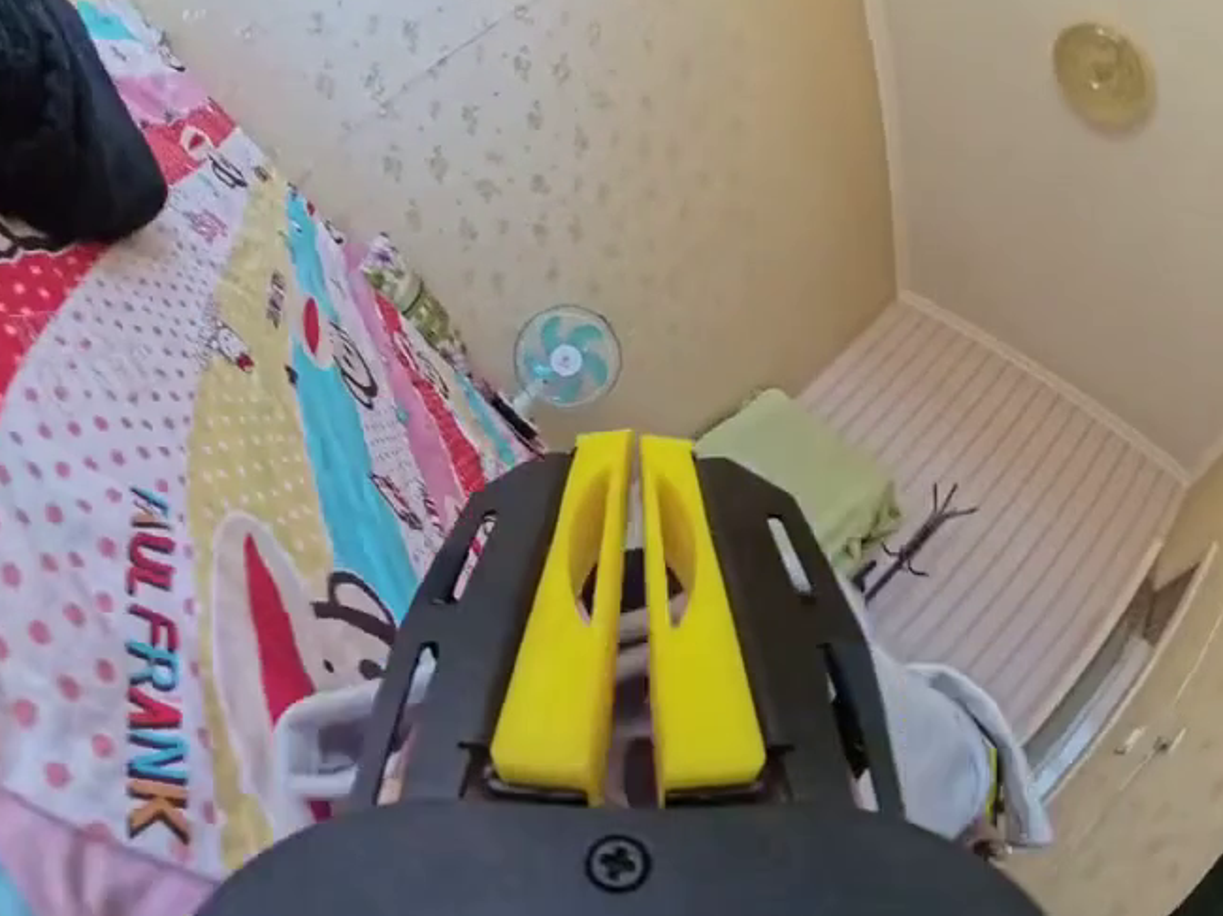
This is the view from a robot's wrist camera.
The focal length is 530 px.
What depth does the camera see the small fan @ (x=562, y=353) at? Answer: About 216.7 cm.
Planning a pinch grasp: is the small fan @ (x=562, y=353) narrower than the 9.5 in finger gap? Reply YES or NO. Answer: NO.
